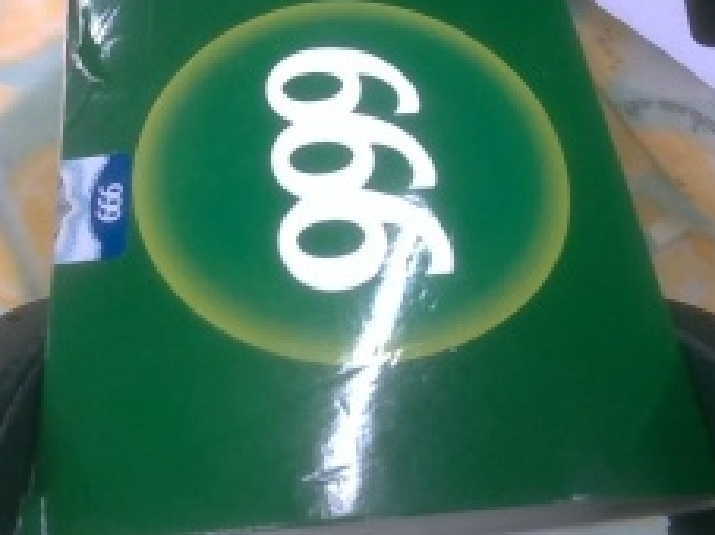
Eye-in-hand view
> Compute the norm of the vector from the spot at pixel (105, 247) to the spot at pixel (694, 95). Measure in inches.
I'd say 6.5 in.
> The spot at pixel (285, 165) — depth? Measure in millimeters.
About 77 mm.
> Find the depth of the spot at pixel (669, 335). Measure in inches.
3.0 in or so.
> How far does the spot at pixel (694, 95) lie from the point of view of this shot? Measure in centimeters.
Looks like 18.6 cm.
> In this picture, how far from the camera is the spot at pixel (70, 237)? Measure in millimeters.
I'd say 71 mm.
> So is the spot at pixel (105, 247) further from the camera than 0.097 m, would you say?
nope
